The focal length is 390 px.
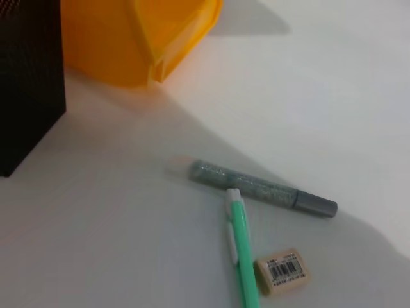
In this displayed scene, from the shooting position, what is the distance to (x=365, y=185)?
0.329 metres

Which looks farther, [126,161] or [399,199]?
[399,199]

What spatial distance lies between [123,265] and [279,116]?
0.636 feet

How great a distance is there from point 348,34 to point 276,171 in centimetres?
24.6

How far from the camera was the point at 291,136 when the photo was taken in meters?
0.343

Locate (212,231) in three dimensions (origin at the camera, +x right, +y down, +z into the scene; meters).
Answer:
(0.008, 0.053, 0.269)

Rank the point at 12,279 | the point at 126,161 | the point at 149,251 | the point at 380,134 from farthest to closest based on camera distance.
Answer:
the point at 380,134 → the point at 126,161 → the point at 149,251 → the point at 12,279

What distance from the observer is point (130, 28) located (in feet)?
0.852

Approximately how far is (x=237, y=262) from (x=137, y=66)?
15.3cm

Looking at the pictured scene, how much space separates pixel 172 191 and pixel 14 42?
13.7 cm

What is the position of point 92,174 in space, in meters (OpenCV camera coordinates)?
(-0.075, 0.013, 0.273)

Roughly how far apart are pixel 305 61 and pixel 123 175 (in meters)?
0.241

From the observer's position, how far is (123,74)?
0.298 meters

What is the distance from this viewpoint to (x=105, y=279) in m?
0.234

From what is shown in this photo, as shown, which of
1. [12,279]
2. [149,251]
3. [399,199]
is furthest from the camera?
[399,199]

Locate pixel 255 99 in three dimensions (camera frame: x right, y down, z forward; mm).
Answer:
(50, -52, 360)

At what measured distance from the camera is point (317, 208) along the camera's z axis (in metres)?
0.293

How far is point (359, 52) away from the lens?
0.448 meters

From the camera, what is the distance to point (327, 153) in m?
0.341

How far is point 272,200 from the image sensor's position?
29.2cm

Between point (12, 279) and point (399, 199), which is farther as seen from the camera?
point (399, 199)

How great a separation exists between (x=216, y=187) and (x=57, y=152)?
0.384 ft

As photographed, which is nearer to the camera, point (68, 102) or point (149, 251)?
point (149, 251)
